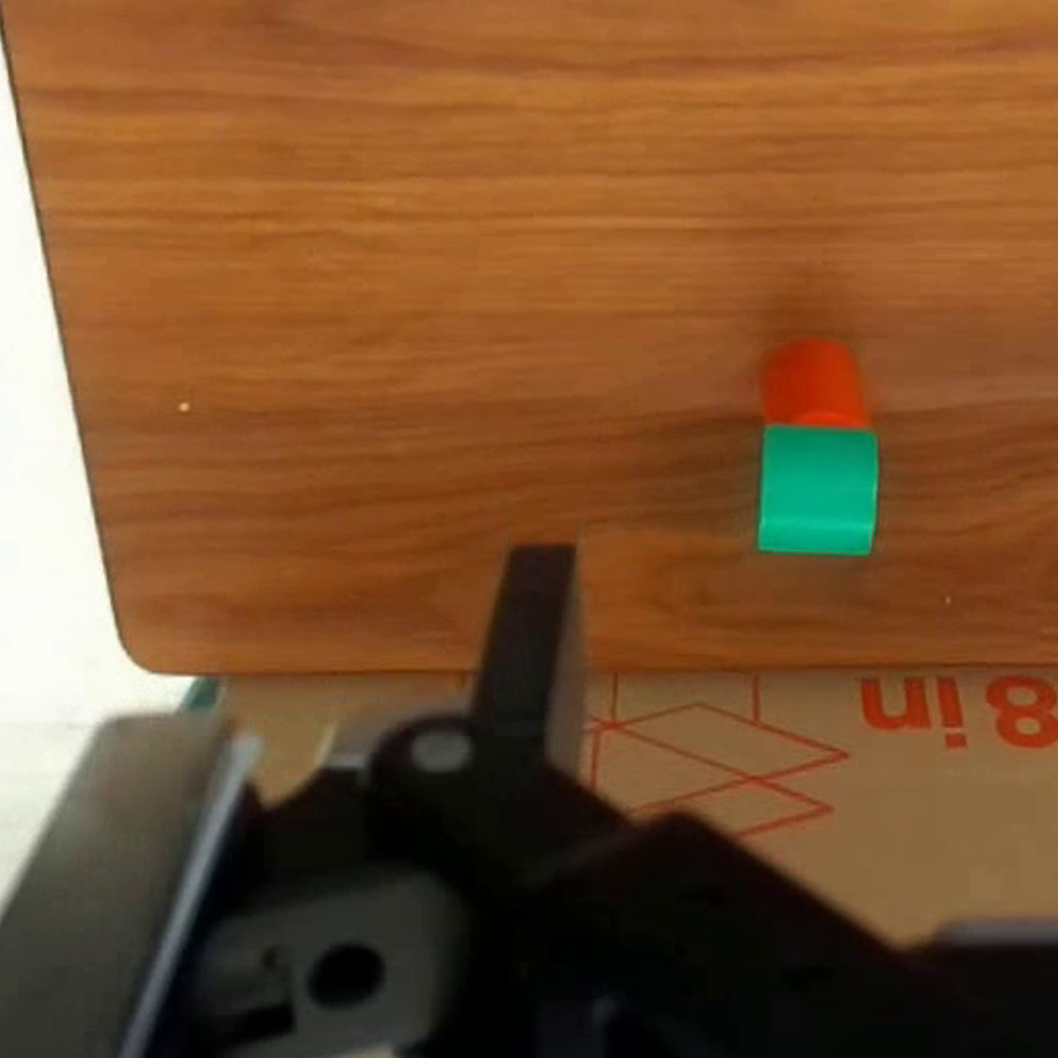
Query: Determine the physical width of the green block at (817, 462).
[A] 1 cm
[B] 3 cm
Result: B
